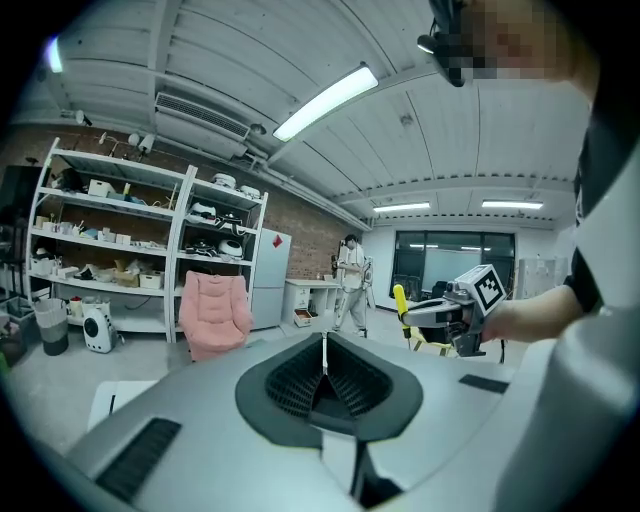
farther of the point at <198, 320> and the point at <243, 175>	The point at <243, 175>.
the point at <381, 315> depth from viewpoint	3.89 meters.
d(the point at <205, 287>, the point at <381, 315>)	4.06 meters.
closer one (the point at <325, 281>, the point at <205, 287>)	The point at <205, 287>.
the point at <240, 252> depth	1.87 meters.
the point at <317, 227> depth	3.66 meters.
